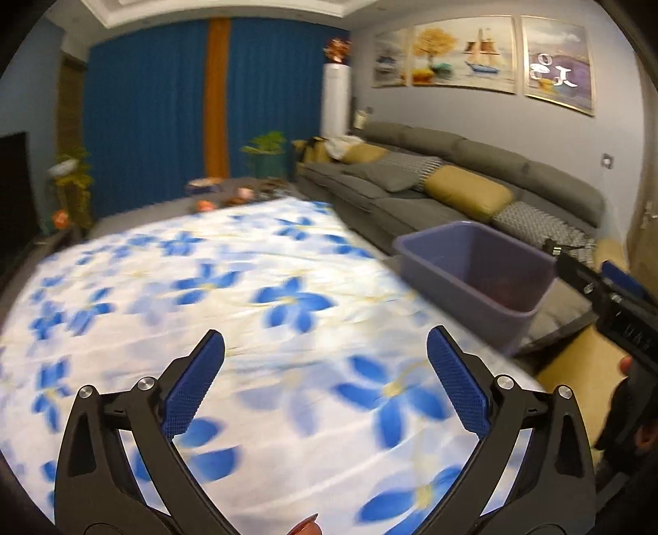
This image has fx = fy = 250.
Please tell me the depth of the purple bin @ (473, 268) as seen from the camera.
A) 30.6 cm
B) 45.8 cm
B) 45.8 cm
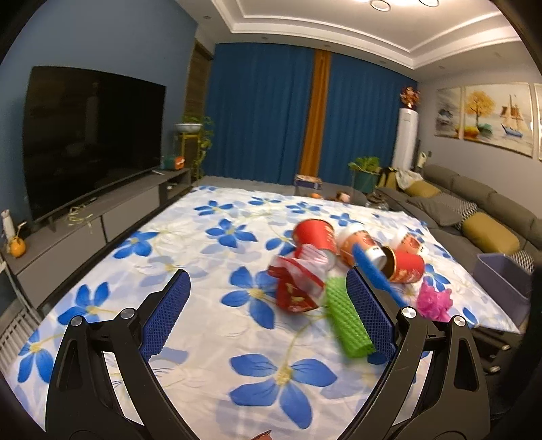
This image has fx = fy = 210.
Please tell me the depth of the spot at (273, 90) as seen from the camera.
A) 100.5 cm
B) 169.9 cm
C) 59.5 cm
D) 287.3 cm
D) 287.3 cm
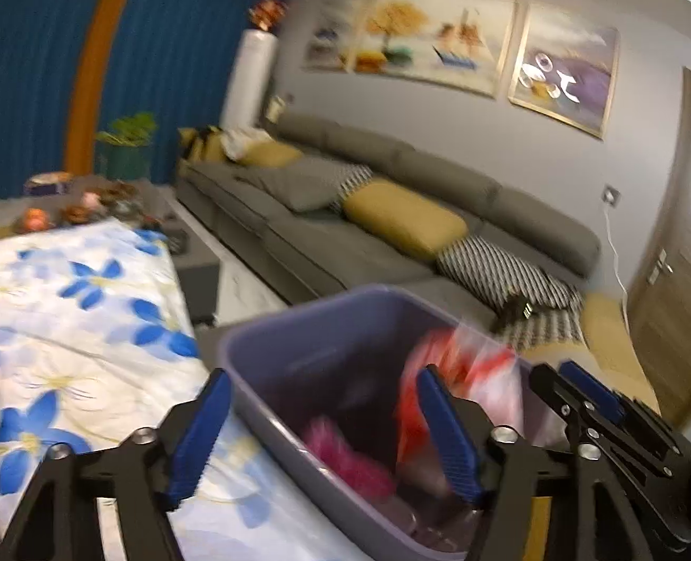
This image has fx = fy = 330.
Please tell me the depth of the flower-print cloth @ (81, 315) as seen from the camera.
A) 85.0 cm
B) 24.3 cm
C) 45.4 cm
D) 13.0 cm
B) 24.3 cm
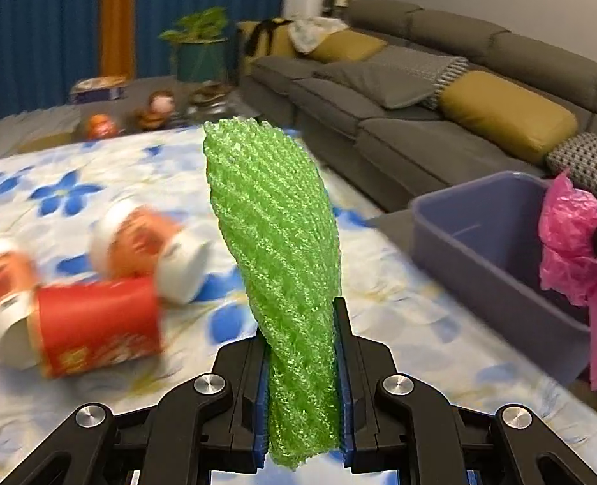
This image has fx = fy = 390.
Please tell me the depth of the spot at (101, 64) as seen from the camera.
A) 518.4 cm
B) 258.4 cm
B) 258.4 cm
